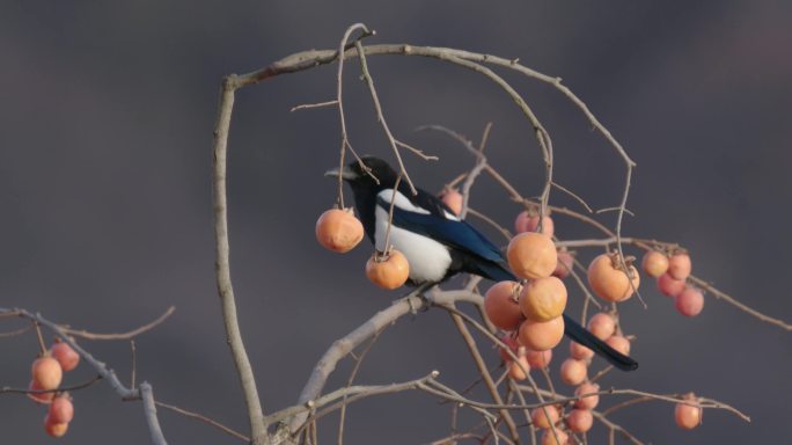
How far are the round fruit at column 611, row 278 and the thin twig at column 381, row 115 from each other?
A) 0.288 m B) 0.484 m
B

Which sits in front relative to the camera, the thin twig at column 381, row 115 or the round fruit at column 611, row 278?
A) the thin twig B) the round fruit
A

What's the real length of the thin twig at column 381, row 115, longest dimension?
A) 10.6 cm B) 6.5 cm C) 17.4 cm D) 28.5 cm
C

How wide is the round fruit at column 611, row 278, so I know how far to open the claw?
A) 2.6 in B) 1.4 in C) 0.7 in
A

